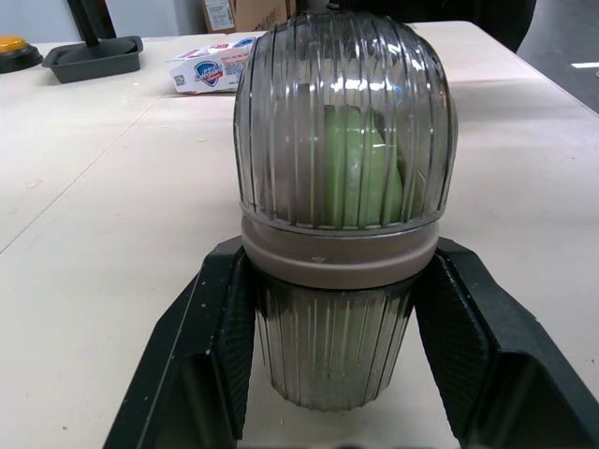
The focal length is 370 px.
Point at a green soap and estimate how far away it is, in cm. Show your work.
Pixel: (354, 205)
Endpoints: (326, 166), (396, 166)
Span in the image = 396 − 326 = 70 px
Real span ≈ 1.3 cm
Depth = focal length × real span ÷ span in the image = 370 × 1.3 ÷ 70 = 6.9 cm
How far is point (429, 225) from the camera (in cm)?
7.2
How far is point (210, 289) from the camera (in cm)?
6.9
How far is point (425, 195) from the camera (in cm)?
6.9
